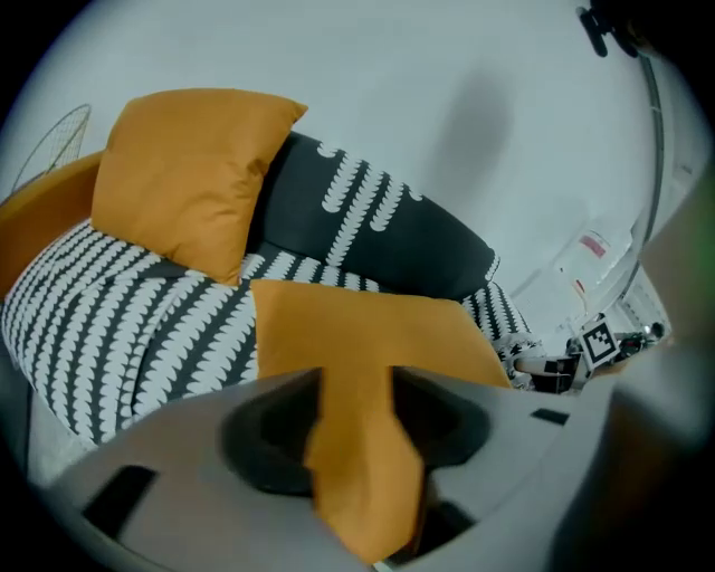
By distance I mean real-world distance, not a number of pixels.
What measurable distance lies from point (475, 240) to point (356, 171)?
18.87 inches

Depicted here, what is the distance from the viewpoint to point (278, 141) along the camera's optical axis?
235mm

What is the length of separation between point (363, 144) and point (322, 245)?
0.30 metres

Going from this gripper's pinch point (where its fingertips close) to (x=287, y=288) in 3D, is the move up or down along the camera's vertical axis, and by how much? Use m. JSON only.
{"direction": "up", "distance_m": 0.046}

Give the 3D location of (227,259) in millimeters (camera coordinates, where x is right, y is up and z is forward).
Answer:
(-232, 42, 251)

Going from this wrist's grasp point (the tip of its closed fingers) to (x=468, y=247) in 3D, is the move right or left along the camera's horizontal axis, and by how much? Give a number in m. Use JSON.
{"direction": "right", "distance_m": 0.383}

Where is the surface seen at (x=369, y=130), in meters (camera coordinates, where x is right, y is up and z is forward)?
(0.026, 0.400, 0.348)

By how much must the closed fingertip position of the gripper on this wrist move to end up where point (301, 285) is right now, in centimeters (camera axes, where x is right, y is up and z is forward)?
(-9.5, 5.1, 13.6)

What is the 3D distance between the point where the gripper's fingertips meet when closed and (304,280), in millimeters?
325

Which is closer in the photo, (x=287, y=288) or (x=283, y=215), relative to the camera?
(x=287, y=288)

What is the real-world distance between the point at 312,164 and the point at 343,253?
24.3 centimetres

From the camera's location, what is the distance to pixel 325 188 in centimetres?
37.5

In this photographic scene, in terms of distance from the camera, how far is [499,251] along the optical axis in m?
0.62

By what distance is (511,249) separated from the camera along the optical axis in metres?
0.62

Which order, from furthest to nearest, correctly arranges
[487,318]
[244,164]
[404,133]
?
1. [487,318]
2. [404,133]
3. [244,164]

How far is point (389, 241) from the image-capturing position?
18.56 inches

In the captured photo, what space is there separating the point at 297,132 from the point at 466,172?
50.4 centimetres

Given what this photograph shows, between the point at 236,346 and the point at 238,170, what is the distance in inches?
11.16

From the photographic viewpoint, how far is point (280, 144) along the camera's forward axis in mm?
250

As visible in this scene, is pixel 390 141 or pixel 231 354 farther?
pixel 390 141

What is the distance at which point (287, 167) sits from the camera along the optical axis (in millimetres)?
335

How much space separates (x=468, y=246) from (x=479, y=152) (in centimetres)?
31.5

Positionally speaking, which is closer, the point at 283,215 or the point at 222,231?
the point at 222,231

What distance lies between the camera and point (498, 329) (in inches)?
19.62

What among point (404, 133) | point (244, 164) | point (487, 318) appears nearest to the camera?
point (244, 164)

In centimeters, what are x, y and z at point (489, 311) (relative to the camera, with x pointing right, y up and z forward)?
(50.5, -10.6, 55.4)

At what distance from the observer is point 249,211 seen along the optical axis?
10.09 inches
